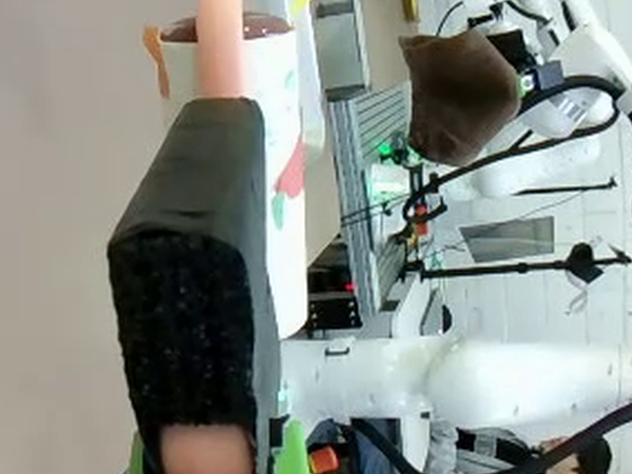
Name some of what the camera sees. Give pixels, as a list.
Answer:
- roller (239, 65)

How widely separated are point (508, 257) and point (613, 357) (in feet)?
7.984

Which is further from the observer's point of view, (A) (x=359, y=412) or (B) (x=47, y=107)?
(A) (x=359, y=412)

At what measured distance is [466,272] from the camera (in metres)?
3.082

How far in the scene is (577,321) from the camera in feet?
13.201

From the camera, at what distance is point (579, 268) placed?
286.8 centimetres

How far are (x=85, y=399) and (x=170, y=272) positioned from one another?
45.1 centimetres

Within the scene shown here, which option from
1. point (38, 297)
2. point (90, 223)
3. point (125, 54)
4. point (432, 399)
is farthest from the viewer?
point (432, 399)

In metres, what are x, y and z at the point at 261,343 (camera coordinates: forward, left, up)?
(0.110, 0.007, -0.015)

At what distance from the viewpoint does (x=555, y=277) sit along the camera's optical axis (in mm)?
3971

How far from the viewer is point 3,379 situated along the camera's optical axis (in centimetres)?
43.1

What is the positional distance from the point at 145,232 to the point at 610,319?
13.860 feet

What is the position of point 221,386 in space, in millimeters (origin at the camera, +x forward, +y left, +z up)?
(104, 12, -20)

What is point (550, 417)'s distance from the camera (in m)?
0.999

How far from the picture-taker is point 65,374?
0.494m

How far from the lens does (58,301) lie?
0.495 metres

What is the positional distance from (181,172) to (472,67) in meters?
0.796

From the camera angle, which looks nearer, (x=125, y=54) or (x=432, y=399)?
(x=125, y=54)
